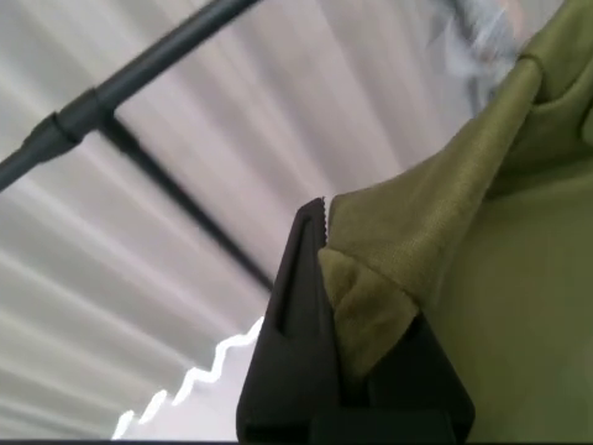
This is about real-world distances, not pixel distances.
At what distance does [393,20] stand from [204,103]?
529mm

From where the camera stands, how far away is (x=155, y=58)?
34.6cm

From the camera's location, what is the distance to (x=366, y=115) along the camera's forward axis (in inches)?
46.05

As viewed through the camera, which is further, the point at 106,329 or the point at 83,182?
the point at 106,329

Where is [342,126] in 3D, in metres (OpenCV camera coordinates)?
(0.135, -0.278, 1.163)

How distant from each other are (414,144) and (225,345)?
1043 millimetres

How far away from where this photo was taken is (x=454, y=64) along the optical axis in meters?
0.462

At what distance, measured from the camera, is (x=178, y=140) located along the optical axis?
102.9 cm

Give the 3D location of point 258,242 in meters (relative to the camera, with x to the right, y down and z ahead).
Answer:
(-0.125, 0.068, 1.326)

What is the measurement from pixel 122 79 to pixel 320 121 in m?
0.832

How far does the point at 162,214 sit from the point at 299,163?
1.388 feet

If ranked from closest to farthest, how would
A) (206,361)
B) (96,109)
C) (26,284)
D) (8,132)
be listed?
(96,109) < (8,132) < (26,284) < (206,361)

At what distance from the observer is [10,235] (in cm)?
103.9

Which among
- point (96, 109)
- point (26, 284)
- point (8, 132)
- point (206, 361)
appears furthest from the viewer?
point (206, 361)

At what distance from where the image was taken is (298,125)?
1.110 metres

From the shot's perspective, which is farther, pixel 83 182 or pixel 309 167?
pixel 309 167

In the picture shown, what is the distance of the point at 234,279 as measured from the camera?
1.375 meters

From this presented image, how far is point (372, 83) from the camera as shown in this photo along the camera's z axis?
3.672 ft

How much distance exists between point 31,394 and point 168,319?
0.540m

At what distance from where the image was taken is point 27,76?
0.838 metres

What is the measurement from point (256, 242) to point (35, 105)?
71.3cm

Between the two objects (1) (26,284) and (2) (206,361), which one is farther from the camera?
(2) (206,361)

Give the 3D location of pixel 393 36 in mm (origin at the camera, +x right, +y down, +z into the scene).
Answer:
(257, -492, 1054)
